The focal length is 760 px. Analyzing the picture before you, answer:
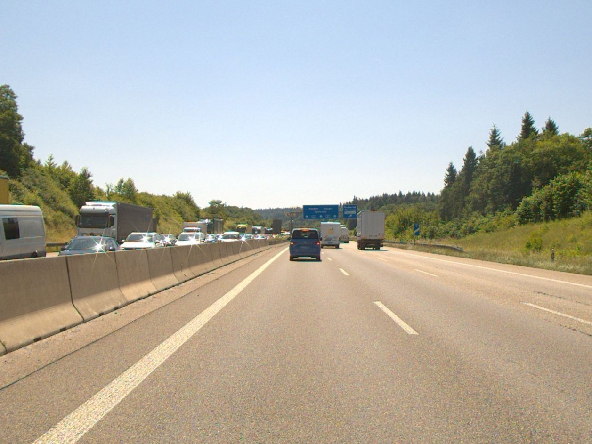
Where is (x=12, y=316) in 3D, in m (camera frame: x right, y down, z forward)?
(-3.89, 1.24, 10.55)

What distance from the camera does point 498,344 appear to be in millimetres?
10618

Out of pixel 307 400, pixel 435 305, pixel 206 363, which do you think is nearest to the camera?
pixel 307 400

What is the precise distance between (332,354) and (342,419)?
11.3ft

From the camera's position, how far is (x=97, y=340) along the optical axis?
10915mm

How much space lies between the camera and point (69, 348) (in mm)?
10160

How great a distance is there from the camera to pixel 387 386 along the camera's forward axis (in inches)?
302

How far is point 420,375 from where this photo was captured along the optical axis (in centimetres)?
824

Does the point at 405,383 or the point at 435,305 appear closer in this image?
the point at 405,383

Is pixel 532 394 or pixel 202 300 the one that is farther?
pixel 202 300

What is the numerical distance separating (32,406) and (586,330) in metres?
9.09

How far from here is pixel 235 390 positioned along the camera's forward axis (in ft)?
24.6

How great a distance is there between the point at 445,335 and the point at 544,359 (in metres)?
2.50

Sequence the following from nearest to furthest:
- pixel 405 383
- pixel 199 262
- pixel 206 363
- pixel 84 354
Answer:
pixel 405 383
pixel 206 363
pixel 84 354
pixel 199 262

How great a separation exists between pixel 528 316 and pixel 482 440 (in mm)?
9390

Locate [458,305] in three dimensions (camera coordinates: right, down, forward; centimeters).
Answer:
(358, 176, 1670)

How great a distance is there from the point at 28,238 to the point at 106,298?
16743 millimetres

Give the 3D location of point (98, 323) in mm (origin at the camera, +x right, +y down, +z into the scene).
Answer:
(-3389, 1665, 13162)

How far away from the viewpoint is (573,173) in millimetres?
70108

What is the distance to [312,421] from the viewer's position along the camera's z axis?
6344 mm

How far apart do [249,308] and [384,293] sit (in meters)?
5.40

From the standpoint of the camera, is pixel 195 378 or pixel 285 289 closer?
pixel 195 378

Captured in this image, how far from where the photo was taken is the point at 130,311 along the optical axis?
49.7 feet
